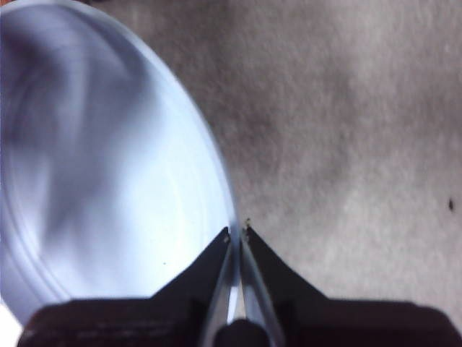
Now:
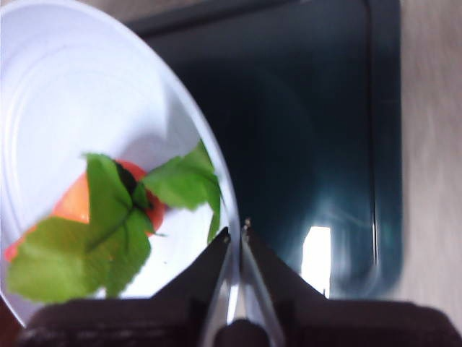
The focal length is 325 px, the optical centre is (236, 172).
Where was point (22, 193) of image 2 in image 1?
out of view
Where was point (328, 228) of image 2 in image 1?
out of view
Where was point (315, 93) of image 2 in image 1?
out of view
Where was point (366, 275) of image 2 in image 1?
out of view
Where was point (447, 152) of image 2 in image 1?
out of view
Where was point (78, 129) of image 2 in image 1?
out of view
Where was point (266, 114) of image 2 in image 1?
out of view
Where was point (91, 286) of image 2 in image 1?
out of view
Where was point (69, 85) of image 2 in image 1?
out of view
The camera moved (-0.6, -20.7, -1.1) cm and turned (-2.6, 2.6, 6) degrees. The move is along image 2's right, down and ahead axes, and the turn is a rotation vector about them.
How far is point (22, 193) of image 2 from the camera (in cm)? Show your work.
Match in image 1: out of view, so can't triangulate
Depth by eye ≈ 20.5 cm
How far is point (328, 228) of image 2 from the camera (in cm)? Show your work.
Match in image 1: out of view, so can't triangulate
Depth by eye ≈ 17.1 cm
